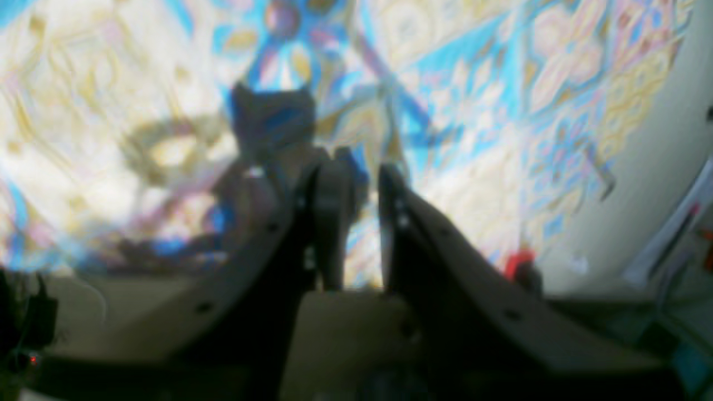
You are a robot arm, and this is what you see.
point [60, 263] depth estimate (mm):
143
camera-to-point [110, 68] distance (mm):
119
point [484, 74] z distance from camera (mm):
191
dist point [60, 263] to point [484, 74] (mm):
251
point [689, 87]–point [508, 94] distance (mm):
247
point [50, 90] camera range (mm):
115
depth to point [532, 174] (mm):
256
